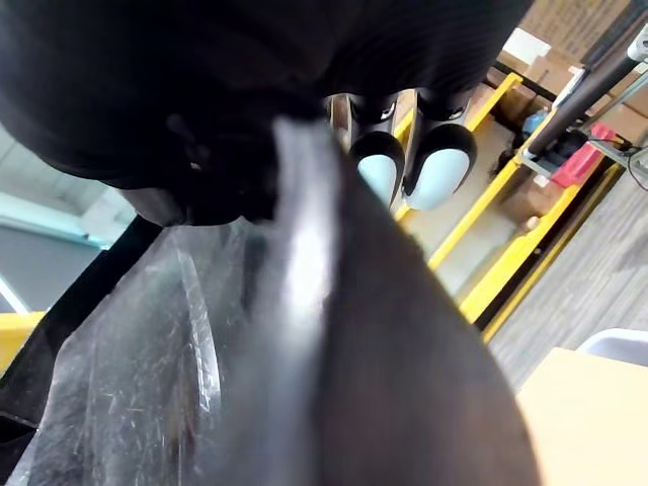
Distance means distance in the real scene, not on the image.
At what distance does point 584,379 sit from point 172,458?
0.41m

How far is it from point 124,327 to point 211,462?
3.11 inches

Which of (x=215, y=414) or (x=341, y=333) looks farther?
(x=215, y=414)

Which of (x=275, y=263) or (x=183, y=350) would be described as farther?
(x=183, y=350)

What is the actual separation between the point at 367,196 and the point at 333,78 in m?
0.03

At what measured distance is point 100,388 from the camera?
0.14m

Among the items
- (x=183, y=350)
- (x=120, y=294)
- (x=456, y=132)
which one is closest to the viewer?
(x=456, y=132)

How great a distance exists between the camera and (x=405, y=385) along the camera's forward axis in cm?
6.5

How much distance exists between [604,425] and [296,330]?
1.150ft

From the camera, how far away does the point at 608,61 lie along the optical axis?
100.3cm

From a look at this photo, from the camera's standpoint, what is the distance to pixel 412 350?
0.07m

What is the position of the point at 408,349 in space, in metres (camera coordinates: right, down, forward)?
(0.020, 0.020, 0.065)

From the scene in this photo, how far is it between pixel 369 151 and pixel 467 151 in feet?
0.09

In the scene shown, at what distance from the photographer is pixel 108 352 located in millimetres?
142

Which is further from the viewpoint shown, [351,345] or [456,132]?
[456,132]

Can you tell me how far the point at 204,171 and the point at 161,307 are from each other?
8.1 centimetres

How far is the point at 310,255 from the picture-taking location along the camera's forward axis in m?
0.07

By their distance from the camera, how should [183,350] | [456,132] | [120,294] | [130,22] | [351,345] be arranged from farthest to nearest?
[120,294] > [183,350] > [456,132] > [351,345] > [130,22]

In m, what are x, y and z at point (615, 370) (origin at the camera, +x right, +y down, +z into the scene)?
(0.293, 0.111, 0.295)

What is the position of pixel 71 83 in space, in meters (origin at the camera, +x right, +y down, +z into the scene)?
(-0.040, -0.028, 0.050)

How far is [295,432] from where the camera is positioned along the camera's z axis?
2.28 inches

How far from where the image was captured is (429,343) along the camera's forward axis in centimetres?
6.7

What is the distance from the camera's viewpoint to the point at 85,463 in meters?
0.12
